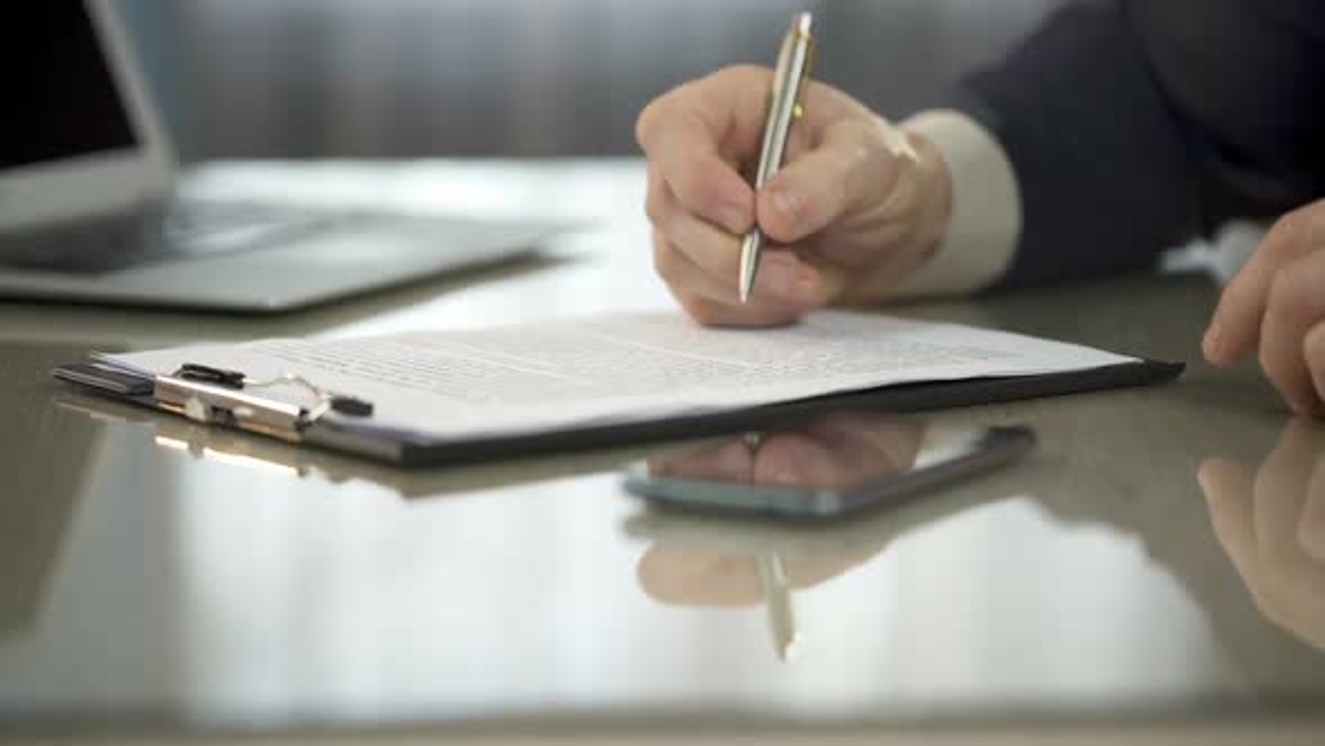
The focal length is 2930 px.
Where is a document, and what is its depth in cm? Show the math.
Location: (627, 365)
Edges: (124, 365), (1112, 356)
Apparent span = sqrt((1112 - 124)^2 + (365 - 356)^2) = 988 px
Physical span ≈ 35.2 cm
Depth = focal length * physical span / apparent span = 2930 * 35.2 / 988 = 104.4 cm
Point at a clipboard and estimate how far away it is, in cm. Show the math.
Location: (430, 450)
Edges: (61, 378), (1175, 378)
Apparent span = 1175 - 61 = 1114 px
Physical span ≈ 37.0 cm
Depth = focal length * physical span / apparent span = 2930 * 37.0 / 1114 = 97.3 cm
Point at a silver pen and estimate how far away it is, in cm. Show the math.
Location: (780, 126)
Edges: (742, 302), (805, 14)
Apparent span = sqrt((805 - 742)^2 + (302 - 14)^2) = 295 px
Physical span ≈ 11.9 cm
Depth = focal length * physical span / apparent span = 2930 * 11.9 / 295 = 118.2 cm
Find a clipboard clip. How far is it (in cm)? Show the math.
Location: (250, 405)
Edges: (153, 389), (371, 414)
Apparent span = sqrt((371 - 153)^2 + (414 - 389)^2) = 219 px
Physical span ≈ 7.4 cm
Depth = focal length * physical span / apparent span = 2930 * 7.4 / 219 = 99.0 cm
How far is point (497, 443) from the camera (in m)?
0.93
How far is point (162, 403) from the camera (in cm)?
101.2
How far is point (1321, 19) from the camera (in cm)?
146.9
